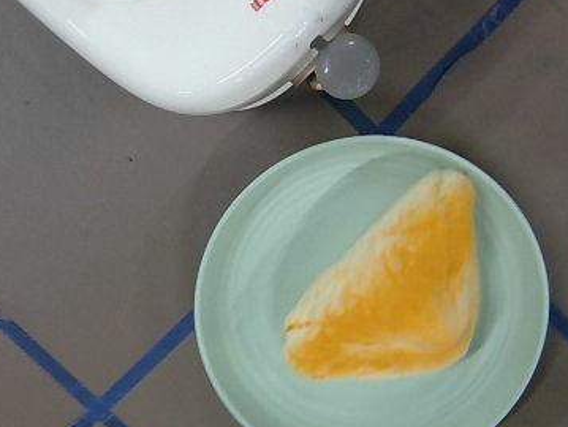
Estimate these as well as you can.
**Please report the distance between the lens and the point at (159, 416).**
Approximately 452mm.

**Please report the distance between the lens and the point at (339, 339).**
Approximately 399mm.

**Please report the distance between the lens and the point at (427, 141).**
Approximately 415mm.

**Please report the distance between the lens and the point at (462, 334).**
Approximately 400mm.

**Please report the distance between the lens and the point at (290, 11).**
Approximately 254mm.

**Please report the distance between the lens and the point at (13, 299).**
Approximately 442mm.

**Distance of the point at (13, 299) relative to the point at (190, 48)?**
Approximately 251mm.

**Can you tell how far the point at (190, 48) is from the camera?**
Approximately 258mm.

